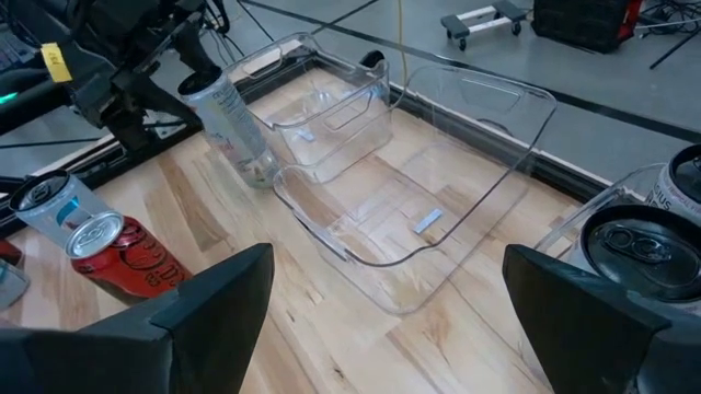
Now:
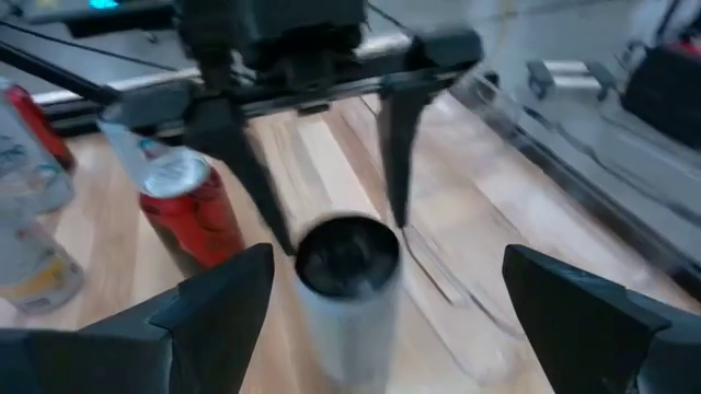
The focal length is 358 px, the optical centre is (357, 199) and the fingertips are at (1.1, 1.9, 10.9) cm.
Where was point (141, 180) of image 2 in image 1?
[70, 248]
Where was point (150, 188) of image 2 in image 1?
[78, 252]
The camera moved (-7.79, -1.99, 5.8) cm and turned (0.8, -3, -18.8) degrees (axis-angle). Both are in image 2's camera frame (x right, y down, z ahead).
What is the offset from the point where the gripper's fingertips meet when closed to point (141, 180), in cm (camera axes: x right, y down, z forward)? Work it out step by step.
In image 1: (70, 248)
Lens distortion: too large to triangulate
Depth by eye ≈ 27.7 cm
Right of the camera ≈ -16.9 cm
Down from the camera ≈ -1.5 cm
Offset = (right, down, depth) - fingertips = (-16.9, -1.5, 27.7) - (1.1, 1.9, 10.9) = (-18.0, -3.4, 16.8) cm
Between the fingers? no
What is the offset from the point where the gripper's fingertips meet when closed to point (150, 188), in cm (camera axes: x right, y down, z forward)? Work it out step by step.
In image 1: (78, 252)
Lens distortion: too large to triangulate
Depth by eye ≈ 27.0 cm
Right of the camera ≈ -15.8 cm
Down from the camera ≈ -0.8 cm
Offset = (right, down, depth) - fingertips = (-15.8, -0.8, 27.0) - (1.1, 1.9, 10.9) = (-16.9, -2.7, 16.1) cm
Between the fingers? no
